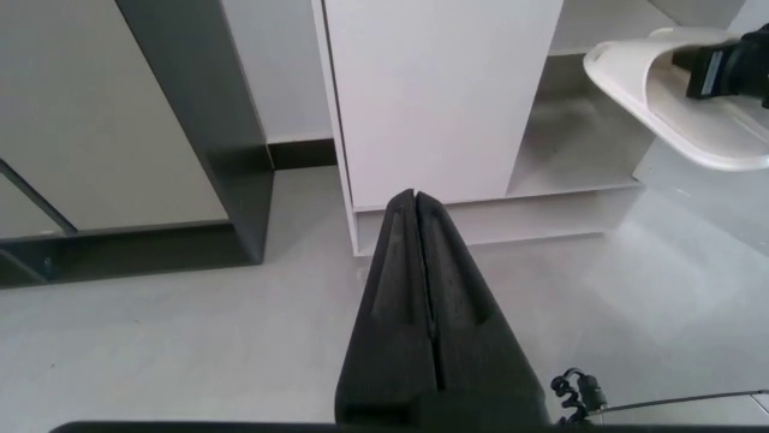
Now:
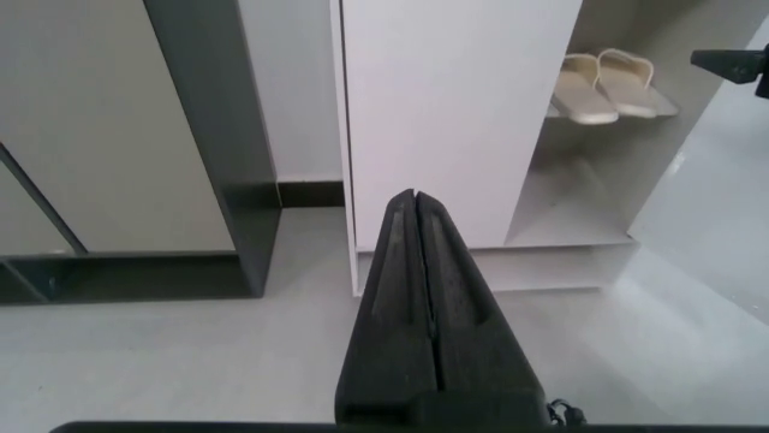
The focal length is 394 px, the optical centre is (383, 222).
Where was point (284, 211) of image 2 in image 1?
[276, 173]
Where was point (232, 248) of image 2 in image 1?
[225, 217]
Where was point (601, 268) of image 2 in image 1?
[604, 213]
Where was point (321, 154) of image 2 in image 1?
[312, 115]
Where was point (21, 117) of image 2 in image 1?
out of view
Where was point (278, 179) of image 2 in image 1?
[267, 141]
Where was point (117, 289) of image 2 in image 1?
[115, 265]
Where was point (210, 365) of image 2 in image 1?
[217, 333]
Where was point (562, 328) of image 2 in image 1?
[566, 276]
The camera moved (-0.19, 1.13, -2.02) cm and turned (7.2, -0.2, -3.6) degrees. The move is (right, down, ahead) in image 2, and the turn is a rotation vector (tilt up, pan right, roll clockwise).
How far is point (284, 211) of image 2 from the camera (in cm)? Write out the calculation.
Match in image 1: (276, 173)
Lens distortion: small
Without the rotation = (276, 173) rotated by (-7.2, 0.2, 3.6) degrees = (280, 216)
Shift in y = 216 − 211 = 5 px, too small to triangulate
Depth by eye ≈ 88.7 cm
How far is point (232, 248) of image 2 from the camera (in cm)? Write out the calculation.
Match in image 1: (225, 217)
Lens distortion: small
Without the rotation = (225, 217) rotated by (-7.2, 0.2, 3.6) degrees = (225, 257)
Shift in y = 257 − 248 = 9 px, too small to triangulate
Depth by eye ≈ 62.0 cm
